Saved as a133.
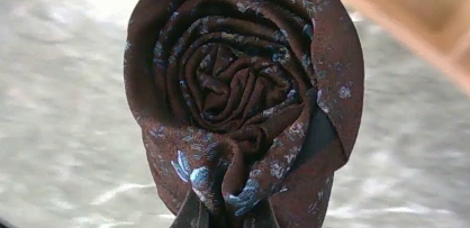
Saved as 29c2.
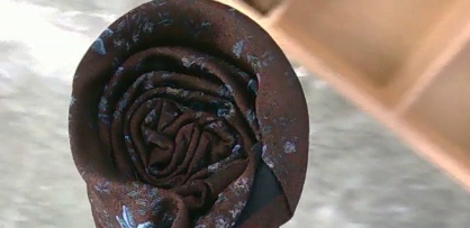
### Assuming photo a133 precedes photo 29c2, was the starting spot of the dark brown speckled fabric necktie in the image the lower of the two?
No

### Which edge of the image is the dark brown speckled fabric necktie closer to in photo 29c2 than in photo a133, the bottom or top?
Bottom

